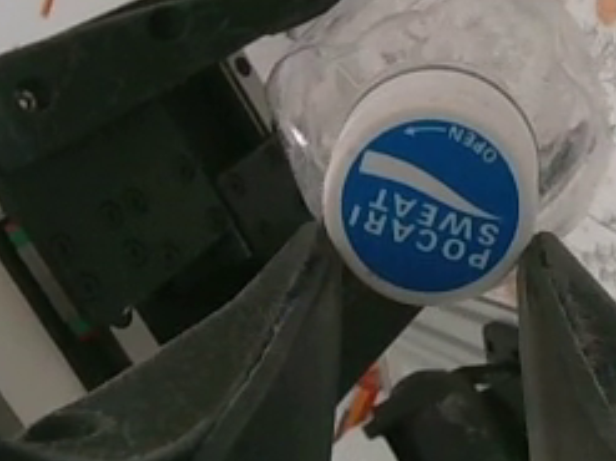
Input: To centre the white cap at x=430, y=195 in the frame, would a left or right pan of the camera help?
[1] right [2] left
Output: [1] right
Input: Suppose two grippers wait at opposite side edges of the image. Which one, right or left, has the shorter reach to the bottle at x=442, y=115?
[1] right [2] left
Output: [1] right
